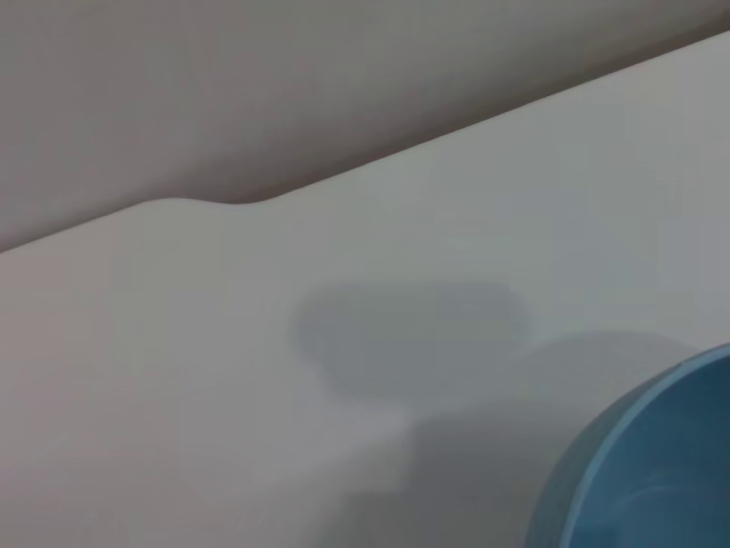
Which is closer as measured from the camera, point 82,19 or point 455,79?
point 82,19

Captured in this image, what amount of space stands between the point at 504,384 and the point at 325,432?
0.262 ft

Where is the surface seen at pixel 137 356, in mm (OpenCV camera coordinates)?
(-101, 37, 321)

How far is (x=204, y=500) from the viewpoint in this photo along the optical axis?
28.8cm

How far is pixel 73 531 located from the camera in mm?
287

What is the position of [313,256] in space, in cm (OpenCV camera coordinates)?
(-2.2, -1.0, 33.9)

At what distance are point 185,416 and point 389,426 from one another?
9.0cm

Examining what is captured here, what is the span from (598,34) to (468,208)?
0.470 feet

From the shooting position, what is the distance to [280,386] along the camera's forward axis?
30.9 centimetres

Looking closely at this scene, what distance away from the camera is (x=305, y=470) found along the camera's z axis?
29.1 centimetres

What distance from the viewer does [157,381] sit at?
12.38 inches

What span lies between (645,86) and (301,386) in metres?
0.241

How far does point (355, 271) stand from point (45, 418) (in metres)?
0.154

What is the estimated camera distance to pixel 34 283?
34.3cm

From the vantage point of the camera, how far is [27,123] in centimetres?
30.3

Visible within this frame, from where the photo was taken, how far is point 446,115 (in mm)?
409

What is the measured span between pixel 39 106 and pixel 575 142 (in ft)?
0.834

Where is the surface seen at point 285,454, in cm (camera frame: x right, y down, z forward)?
(-3.0, 7.5, 29.4)

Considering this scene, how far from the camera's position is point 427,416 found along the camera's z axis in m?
0.298
